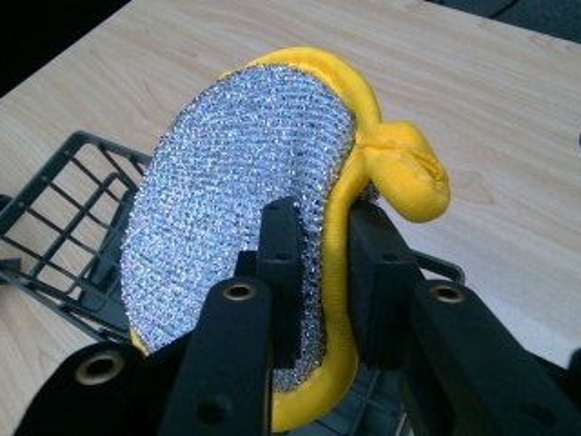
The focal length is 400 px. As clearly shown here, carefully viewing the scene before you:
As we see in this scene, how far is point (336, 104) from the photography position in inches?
4.03

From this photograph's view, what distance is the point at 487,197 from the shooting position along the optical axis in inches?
10.83

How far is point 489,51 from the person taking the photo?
342 millimetres

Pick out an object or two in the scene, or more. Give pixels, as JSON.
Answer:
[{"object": "rack", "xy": [53, 240]}]

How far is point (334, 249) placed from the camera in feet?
0.31

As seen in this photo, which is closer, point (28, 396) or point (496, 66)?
point (28, 396)

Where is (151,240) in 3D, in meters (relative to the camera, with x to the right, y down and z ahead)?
(-0.048, 0.008, 0.135)

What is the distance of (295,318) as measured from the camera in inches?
3.10

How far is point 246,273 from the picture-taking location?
0.09m

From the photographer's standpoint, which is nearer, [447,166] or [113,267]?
[113,267]

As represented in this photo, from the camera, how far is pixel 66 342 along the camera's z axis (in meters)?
0.28

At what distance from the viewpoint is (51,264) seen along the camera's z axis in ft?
0.82

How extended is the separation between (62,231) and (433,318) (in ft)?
0.83

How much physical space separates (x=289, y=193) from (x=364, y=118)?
1.05 inches

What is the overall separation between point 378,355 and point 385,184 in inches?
1.43

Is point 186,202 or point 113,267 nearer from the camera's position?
point 186,202

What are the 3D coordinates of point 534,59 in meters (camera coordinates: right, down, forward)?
(0.204, -0.133, 0.328)

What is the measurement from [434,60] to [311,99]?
0.956 ft
